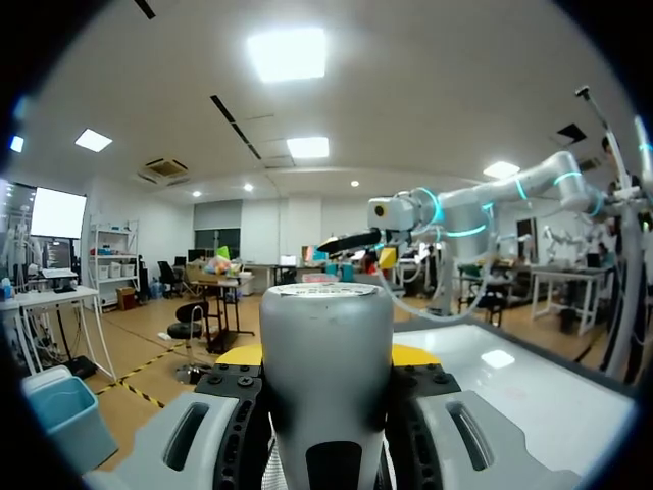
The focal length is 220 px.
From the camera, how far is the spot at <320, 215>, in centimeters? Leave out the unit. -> 498.5
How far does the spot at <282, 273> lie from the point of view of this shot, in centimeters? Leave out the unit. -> 465.5
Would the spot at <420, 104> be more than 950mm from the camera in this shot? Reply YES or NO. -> YES
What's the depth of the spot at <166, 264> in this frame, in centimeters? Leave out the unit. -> 392.4
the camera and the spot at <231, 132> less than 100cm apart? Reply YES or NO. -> NO
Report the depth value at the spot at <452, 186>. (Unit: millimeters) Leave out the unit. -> 4005
